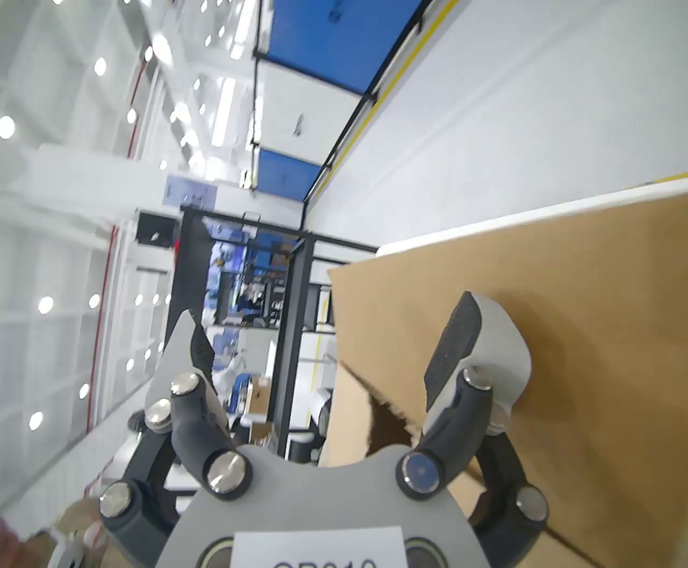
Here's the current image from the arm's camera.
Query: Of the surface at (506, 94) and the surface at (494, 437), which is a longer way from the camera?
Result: Probably the surface at (506, 94).
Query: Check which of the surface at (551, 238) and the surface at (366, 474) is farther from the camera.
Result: the surface at (551, 238)
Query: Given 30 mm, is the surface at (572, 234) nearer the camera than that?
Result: no
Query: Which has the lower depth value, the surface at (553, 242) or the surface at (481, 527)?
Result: The closer one is the surface at (481, 527).
